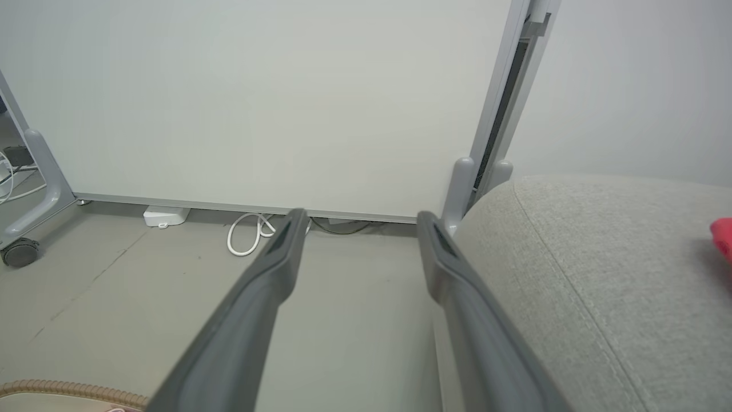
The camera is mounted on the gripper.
**Question:** Is the small white plastic box at column 165, row 216 in front of point column 151, row 35, as seen from the camera? Write 1 for yes and 0 for no.
**Answer:** 0

**Question:** Kindly provide the distance between the small white plastic box at column 165, row 216 and point column 80, row 284. Don't use digits.
**Answer:** Two hundred twenty-two millimetres.

**Question:** closer to camera: point column 257, row 46 or point column 413, row 183?
**Answer:** Point column 257, row 46.

**Question:** Please report how much more distance separates the camera from point column 80, row 284 than from point column 629, row 61. Don't use digits.
**Answer:** Eighty-six millimetres.

**Question:** the depth at point column 232, row 365? Don't use digits.
**Answer:** Fifty-eight millimetres.

**Question:** I'm checking: point column 390, row 86 further than 200 millimetres from the camera? Write 1 for yes and 0 for no.
**Answer:** 1

